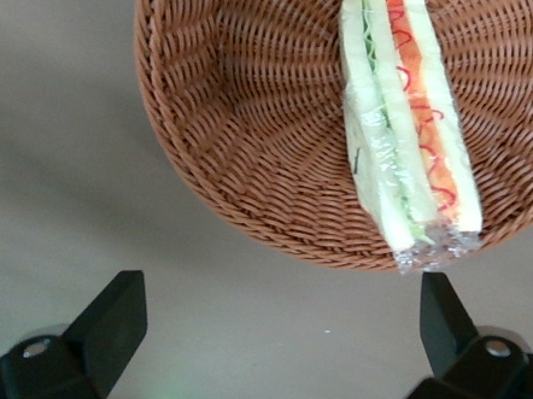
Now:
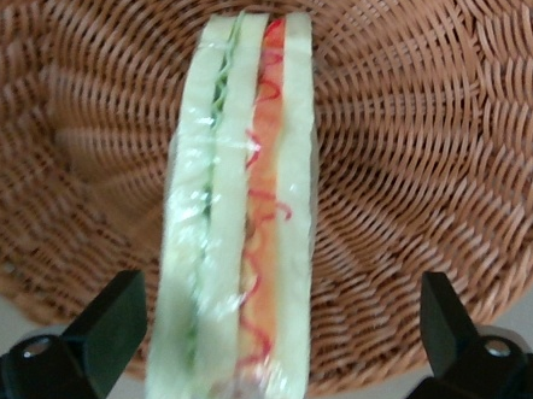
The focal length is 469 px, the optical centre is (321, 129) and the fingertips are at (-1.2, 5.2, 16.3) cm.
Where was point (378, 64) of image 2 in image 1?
[468, 0]
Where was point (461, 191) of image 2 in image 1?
out of view
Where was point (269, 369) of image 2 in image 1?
[458, 210]
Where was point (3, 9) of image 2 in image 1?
[196, 25]
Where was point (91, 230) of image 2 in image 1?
[273, 173]
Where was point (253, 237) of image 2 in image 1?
[422, 135]
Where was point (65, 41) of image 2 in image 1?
[236, 38]
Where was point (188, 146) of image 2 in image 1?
[362, 86]
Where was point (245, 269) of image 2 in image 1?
[424, 155]
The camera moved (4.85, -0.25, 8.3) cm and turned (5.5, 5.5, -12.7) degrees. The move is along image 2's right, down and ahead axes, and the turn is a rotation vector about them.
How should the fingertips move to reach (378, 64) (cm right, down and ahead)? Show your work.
Same point in image 1: (468, 0)
Lens distortion: small
With the camera's turn undone = (468, 0) rotated by (-5.5, -5.5, 12.7) degrees = (437, 79)
Parallax in x = 437 − 378 = 59 px
Pixels from centre = 437 − 321 = 116 px
Depth = (focal length × move right − pixels from centre × move ahead) / parallax = (469 × 4.85 − 116 × 8.3) / 59 = (2274.65 − 962.8) / 59 = 1311.85 / 59 = 22.2 cm
Right of the camera = (x − centre x) × depth / focal length = (378 − 321) × 22.2 / 469 = 2.7 cm
Down from the camera = (y − centre y) × depth / focal length = (64 − 129) × 22.2 / 469 = -3.1 cm
From the fingertips = (right, down, depth) − fingertips = (2.7, -3.1, 22.2) − (-1.2, 5.2, 16.3) = (3.9, -8.3, 5.9) cm
Between the fingers? no
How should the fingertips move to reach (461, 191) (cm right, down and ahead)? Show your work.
Same point in image 1: out of view, so can't triangulate
Depth ≈ 24.4 cm
Right of the camera = (x − centre x) × depth / focal length = (461 − 321) × 24.4 / 469 = 7.3 cm
Down from the camera = (y − centre y) × depth / focal length = (191 − 129) × 24.4 / 469 = 3.2 cm
From the fingertips = (right, down, depth) − fingertips = (7.3, 3.2, 24.4) − (-1.2, 5.2, 16.3) = (8.5, -2.0, 8.1) cm
Between the fingers? no
